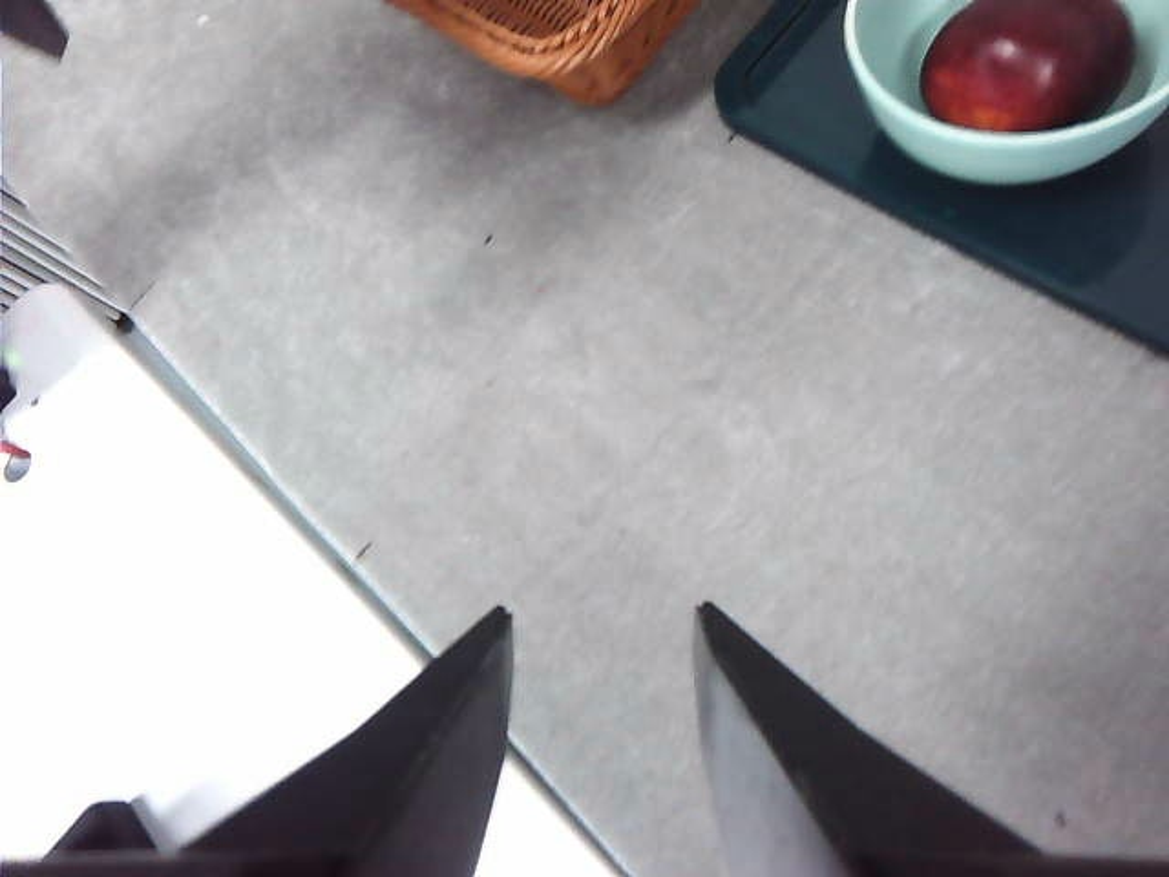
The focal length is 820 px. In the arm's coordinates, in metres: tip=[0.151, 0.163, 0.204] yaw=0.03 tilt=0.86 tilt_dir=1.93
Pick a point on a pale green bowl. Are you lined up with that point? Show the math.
Pale green bowl: pixel (914, 130)
Where the gripper would land if it went straight down: (789, 735)
Offset right in the image: about 0.068 m
Offset up in the image: about 0.188 m
Image right, in the arm's axes = (cos(yaw), sin(yaw)) = (cos(0.03), sin(0.03)) = (1.000, 0.030)
Image up, in the arm's axes = (-sin(yaw), cos(yaw)) = (-0.030, 1.000)
Move = offset right * image right + offset up * image up = 0.068 * (1.000, 0.030) + 0.188 * (-0.030, 1.000) = (0.062, 0.190) m
Goal = tip + move = (0.151, 0.163) + (0.062, 0.190) = (0.213, 0.353) m
Length of the move = sqrt(0.062^2 + 0.190^2) = 0.200 m
Lined up (within 0.02 m)? 0.200 >= 0.02, so no
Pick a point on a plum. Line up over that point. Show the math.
Plum: pixel (1027, 59)
Where the gripper would land if it went straight down: (789, 735)
Offset right in the image: about 0.106 m
Offset up in the image: about 0.207 m
Image right, in the arm's axes = (cos(yaw), sin(yaw)) = (cos(0.03), sin(0.03)) = (1.000, 0.030)
Image up, in the arm's axes = (-sin(yaw), cos(yaw)) = (-0.030, 1.000)
Move = offset right * image right + offset up * image up = 0.106 * (1.000, 0.030) + 0.207 * (-0.030, 1.000) = (0.100, 0.210) m
Goal = tip + move = (0.151, 0.163) + (0.100, 0.210) = (0.251, 0.373) m
Length of the move = sqrt(0.100^2 + 0.210^2) = 0.233 m
Already lined up (within 0.02 m)? 0.233 >= 0.02, so no
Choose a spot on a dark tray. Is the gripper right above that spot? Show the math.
Dark tray: pixel (1078, 231)
Where the gripper would land if it went straight down: (789, 735)
Offset right in the image: about 0.121 m
Offset up in the image: about 0.172 m
Image right, in the arm's axes = (cos(yaw), sin(yaw)) = (cos(0.03), sin(0.03)) = (1.000, 0.030)
Image up, in the arm's axes = (-sin(yaw), cos(yaw)) = (-0.030, 1.000)
Move = offset right * image right + offset up * image up = 0.121 * (1.000, 0.030) + 0.172 * (-0.030, 1.000) = (0.116, 0.176) m
Goal = tip + move = (0.151, 0.163) + (0.116, 0.176) = (0.267, 0.339) m
Length of the move = sqrt(0.116^2 + 0.176^2) = 0.211 m
Lined up (within 0.02 m)? 0.211 >= 0.02, so no
